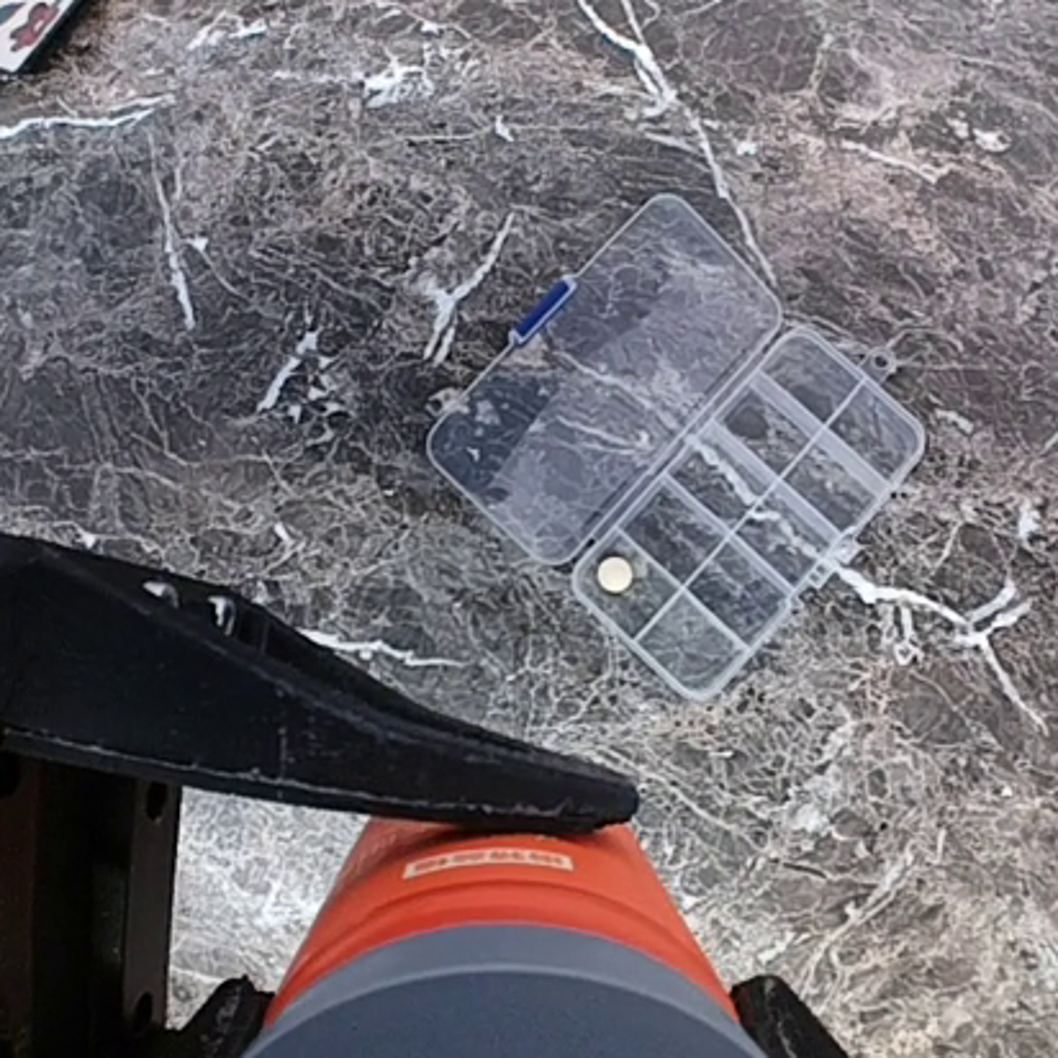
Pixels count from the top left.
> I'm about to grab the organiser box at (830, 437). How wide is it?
about 14.1 cm
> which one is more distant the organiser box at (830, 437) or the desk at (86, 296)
the desk
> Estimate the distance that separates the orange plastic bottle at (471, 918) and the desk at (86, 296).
about 38.7 cm
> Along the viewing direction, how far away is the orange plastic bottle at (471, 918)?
about 7.1 cm
